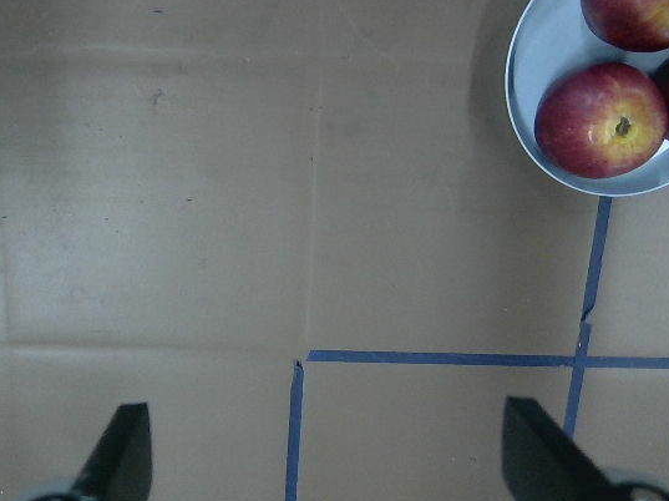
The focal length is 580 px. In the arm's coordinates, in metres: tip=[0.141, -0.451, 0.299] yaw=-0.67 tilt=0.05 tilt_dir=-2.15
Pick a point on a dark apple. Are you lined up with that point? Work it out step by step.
Dark apple: at (603, 115)
Where the gripper would land: (295, 224)
Error right in the image ≈ 0.200 m
Error up in the image ≈ 0.081 m
Image right, in the arm's axes = (cos(yaw), sin(yaw)) = (cos(-0.67), sin(-0.67)) = (0.784, -0.621)
Image up, in the arm's axes = (-sin(yaw), cos(yaw)) = (0.621, 0.784)
Move = error right × image right + error up × image up = 0.200 × (0.784, -0.621) + 0.081 × (0.621, 0.784) = (0.207, -0.061) m
Goal = tip + move = (0.141, -0.451) + (0.207, -0.061) = (0.348, -0.512) m
Distance to move = √(0.207² + (-0.061)²) = 0.216 m
Lined up (within 0.02 m)? 0.216 ≥ 0.02, so no
